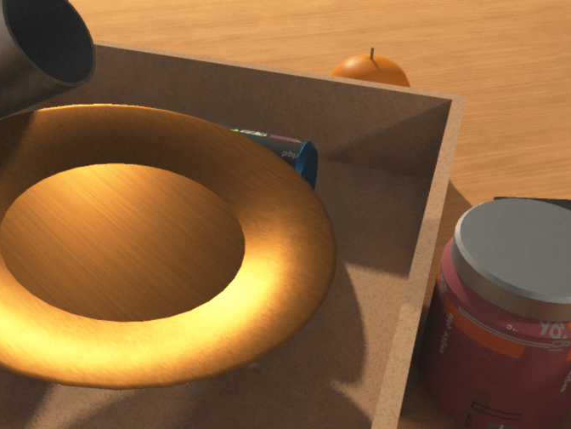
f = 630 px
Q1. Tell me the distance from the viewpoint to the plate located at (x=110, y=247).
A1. Approx. 34.1 cm

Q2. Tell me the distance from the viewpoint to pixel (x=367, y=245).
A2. Approx. 45.0 cm

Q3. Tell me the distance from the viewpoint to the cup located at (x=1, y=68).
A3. Approx. 42.5 cm

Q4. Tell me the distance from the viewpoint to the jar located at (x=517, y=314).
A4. Approx. 28.4 cm

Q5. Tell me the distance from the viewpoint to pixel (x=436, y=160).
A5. Approx. 50.7 cm

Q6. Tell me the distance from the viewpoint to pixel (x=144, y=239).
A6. Approx. 35.1 cm

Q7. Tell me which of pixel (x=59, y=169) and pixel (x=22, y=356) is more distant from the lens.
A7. Pixel (x=59, y=169)

